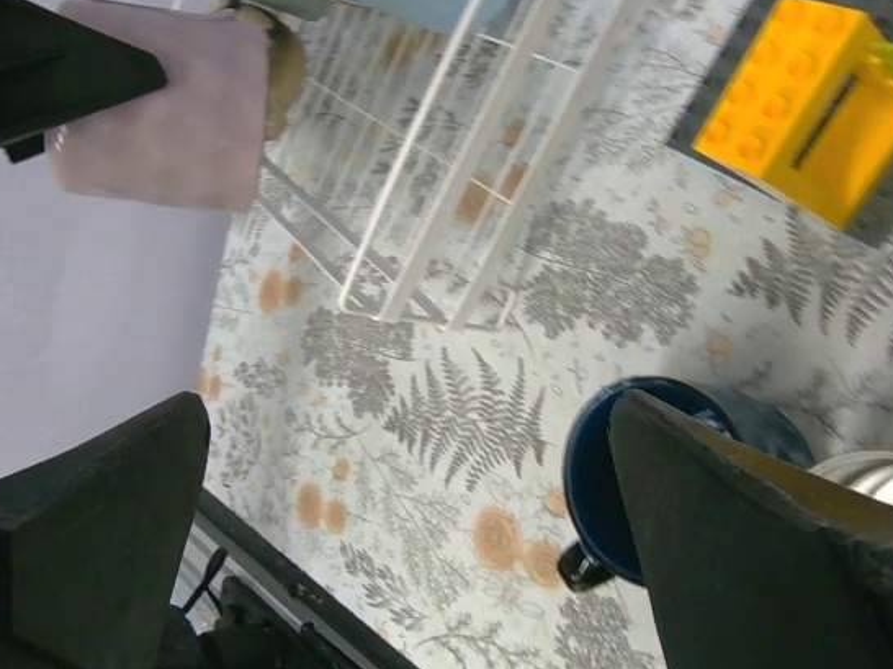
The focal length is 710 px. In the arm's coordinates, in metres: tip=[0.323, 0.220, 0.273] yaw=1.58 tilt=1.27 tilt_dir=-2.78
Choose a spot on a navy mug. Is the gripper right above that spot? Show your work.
Navy mug: at (601, 555)
Going straight down, the gripper lands at: (847, 444)
Offset right in the image ≈ -0.079 m
Offset up in the image ≈ -0.047 m
Image right, in the arm's axes = (cos(yaw), sin(yaw)) = (cos(1.58), sin(1.58)) = (-0.009, 1.000)
Image up, in the arm's axes = (-sin(yaw), cos(yaw)) = (-1.000, -0.009)
Move = offset right × image right + offset up × image up = -0.079 × (-0.009, 1.000) + (-0.047) × (-1.000, -0.009) = (0.048, -0.079) m
Goal = tip + move = (0.323, 0.220) + (0.048, -0.079) = (0.371, 0.141) m
Length of the move = √(0.048² + (-0.079)²) = 0.092 m
Lined up (within 0.02 m)? 0.092 ≥ 0.02, so no
